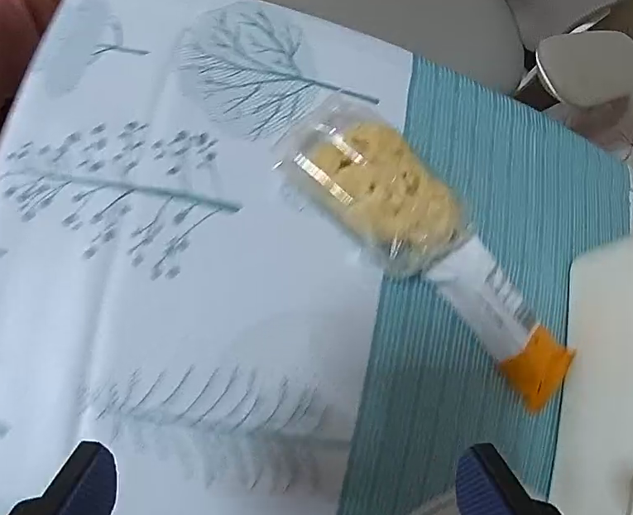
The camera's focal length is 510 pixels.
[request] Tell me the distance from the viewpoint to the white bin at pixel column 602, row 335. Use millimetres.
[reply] Looks like 300 millimetres.
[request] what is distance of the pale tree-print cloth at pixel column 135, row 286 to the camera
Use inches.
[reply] About 9.9 inches.
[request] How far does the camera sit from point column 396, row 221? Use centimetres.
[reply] Estimated at 26.9 centimetres.
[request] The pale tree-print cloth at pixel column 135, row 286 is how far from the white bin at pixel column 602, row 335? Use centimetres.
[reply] It's about 29.1 centimetres.
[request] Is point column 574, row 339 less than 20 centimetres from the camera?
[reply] no
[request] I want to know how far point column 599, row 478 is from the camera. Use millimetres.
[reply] 267 millimetres, roughly.
